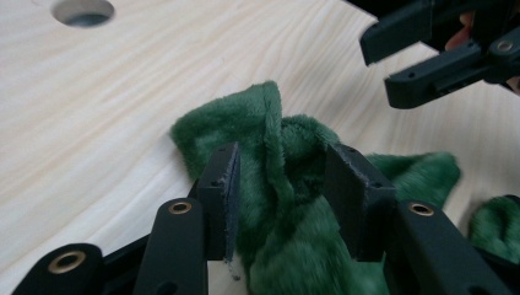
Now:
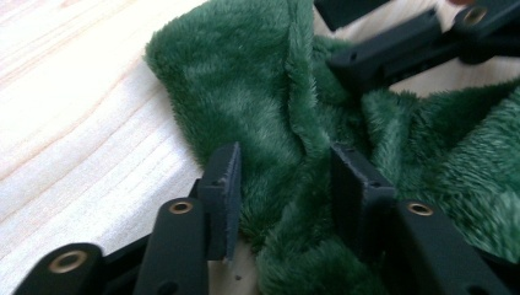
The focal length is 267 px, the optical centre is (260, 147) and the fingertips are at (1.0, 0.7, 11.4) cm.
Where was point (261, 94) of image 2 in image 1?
[248, 157]
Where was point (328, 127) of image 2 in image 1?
[291, 181]
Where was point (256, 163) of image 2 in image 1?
[246, 202]
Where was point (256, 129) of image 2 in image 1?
[245, 180]
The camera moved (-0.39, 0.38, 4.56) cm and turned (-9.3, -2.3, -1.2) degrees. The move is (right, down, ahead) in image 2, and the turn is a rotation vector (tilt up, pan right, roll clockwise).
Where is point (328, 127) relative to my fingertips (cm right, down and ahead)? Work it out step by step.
In image 1: (291, 181)
Lens distortion: small
Without the rotation = (291, 181) rotated by (9.3, 2.3, 1.2) degrees = (301, 138)
Disparity in x = 301 − 328 = -27 px
Pixels from centre = 301 − 260 = 41 px
Depth = (focal length × move right − pixels from centre × move ahead) ÷ disparity = (267 × (-0.39) − 41 × 4.56) ÷ (-27) = (-104.13 − 186.96) ÷ (-27) = -291.09 ÷ (-27) = 10.8 cm
Right of the camera = (x − centre x) × depth ÷ focal length = (328 − 260) × 10.8 ÷ 267 = 2.8 cm
Down from the camera = (y − centre y) × depth ÷ focal length = (127 − 147) × 10.8 ÷ 267 = -0.8 cm
From the fingertips = (right, down, depth) − fingertips = (2.8, -0.8, 10.8) − (1.0, 0.7, 11.4) = (1.8, -1.5, -0.6) cm
If I closed now, would that point be between the fingertips? maybe
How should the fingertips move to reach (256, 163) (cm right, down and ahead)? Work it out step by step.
In image 1: (246, 202)
Lens distortion: small
Without the rotation = (246, 202) rotated by (9.3, 2.3, 1.2) degrees = (256, 158)
Disparity in y = 158 − 163 = -5 px, too small to triangulate
Depth by eye ≈ 9.6 cm
Right of the camera = (x − centre x) × depth ÷ focal length = (256 − 260) × 9.6 ÷ 267 = -0.1 cm
Down from the camera = (y − centre y) × depth ÷ focal length = (163 − 147) × 9.6 ÷ 267 = 0.6 cm
From the fingertips = (right, down, depth) − fingertips = (-0.1, 0.6, 9.6) − (1.0, 0.7, 11.4) = (-1.1, -0.1, -1.8) cm
If I closed now, would that point be between the fingertips? yes
